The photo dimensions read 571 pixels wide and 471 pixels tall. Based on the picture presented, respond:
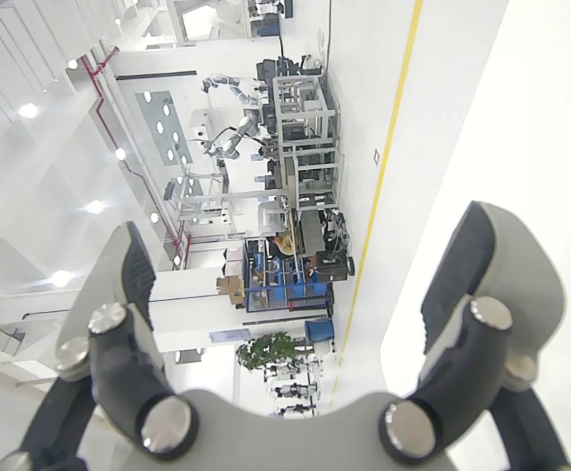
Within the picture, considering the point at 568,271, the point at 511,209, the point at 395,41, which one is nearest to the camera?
the point at 568,271

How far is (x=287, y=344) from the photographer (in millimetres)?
6068

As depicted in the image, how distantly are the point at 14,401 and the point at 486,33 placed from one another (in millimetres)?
7236

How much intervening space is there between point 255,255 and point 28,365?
3.760 metres

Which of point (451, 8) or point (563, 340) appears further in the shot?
point (451, 8)

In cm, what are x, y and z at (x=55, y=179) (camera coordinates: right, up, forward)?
(-387.9, 97.7, 535.8)

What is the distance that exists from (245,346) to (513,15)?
645.0 cm

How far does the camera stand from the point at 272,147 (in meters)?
4.166

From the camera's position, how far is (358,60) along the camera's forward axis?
285.4 cm

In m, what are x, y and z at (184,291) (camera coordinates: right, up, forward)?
(-1.911, -1.020, 6.232)

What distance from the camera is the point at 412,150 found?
2.019 meters

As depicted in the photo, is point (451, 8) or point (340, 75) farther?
point (340, 75)

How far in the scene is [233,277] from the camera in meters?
5.728

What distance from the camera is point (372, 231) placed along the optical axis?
3.162 m

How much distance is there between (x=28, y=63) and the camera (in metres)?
4.114

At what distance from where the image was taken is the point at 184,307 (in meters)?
6.073

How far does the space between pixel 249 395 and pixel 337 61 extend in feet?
22.685

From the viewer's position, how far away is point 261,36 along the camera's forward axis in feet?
19.343

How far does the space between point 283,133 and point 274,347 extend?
3.917m

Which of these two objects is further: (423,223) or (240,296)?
(240,296)

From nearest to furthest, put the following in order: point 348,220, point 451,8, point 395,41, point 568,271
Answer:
1. point 568,271
2. point 451,8
3. point 395,41
4. point 348,220

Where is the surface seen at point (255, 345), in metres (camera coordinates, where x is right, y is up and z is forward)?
(-0.546, -1.963, 6.098)

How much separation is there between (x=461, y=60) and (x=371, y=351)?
10.033ft
